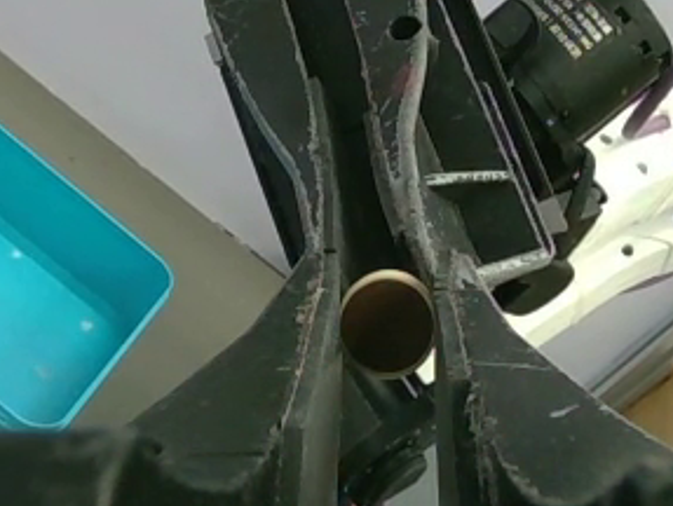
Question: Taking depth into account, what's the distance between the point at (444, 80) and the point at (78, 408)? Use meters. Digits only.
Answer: 0.360

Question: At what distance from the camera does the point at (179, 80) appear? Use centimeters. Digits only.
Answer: 81.1

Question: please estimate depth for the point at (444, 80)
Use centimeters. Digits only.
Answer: 23.1

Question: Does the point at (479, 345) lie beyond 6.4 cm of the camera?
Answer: yes

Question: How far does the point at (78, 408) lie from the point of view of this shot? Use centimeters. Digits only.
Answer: 52.1

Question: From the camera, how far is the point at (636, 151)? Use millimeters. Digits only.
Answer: 430

